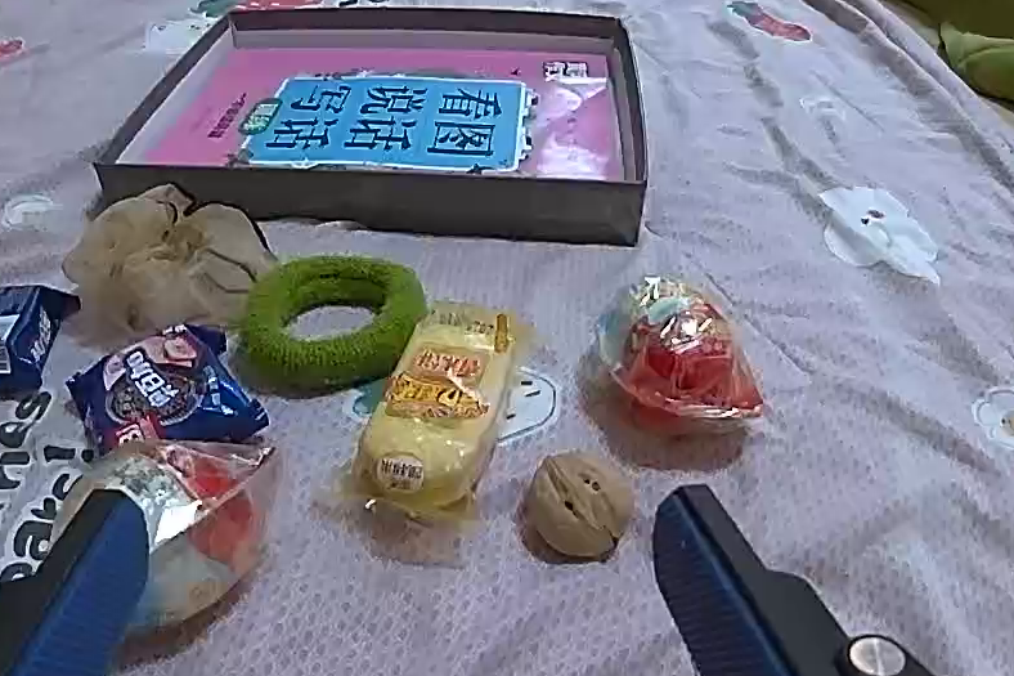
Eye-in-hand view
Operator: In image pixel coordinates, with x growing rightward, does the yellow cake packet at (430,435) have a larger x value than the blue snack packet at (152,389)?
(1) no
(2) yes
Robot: 2
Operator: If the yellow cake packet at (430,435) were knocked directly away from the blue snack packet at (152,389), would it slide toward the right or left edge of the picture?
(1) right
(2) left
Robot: 1
